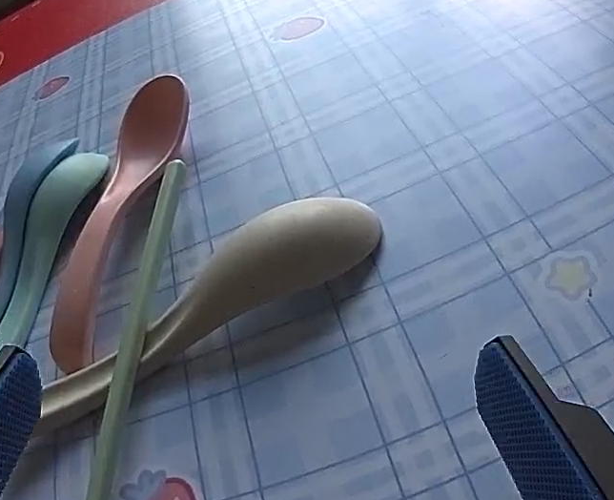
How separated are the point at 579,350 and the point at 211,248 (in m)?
0.132

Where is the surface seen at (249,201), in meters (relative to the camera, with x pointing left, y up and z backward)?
(0.022, 0.018, -0.226)

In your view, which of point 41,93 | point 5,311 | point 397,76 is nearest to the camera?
point 5,311

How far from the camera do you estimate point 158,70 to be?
0.327m

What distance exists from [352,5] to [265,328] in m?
0.202

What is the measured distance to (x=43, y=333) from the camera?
21.2cm

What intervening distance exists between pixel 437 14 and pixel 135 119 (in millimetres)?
157

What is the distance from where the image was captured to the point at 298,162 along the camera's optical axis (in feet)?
0.760

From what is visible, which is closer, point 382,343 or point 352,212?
point 382,343

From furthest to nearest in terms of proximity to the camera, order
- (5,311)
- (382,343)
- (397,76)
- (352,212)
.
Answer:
1. (397,76)
2. (5,311)
3. (352,212)
4. (382,343)

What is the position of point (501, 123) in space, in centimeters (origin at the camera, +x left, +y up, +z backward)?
(-7.3, 4.6, -20.9)

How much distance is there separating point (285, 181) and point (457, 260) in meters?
0.079

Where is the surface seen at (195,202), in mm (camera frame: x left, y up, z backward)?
(45, 19, -236)

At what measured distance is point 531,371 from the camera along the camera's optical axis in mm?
98

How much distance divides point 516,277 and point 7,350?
0.446 ft

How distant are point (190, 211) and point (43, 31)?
34.6 centimetres

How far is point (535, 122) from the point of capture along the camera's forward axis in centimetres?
20.4

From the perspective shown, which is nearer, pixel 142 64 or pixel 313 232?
pixel 313 232

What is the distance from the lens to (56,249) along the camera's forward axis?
0.773ft

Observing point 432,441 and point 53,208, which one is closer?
point 432,441

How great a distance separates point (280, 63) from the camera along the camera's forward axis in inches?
11.25

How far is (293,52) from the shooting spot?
290 millimetres

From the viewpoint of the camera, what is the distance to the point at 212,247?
21.6 cm
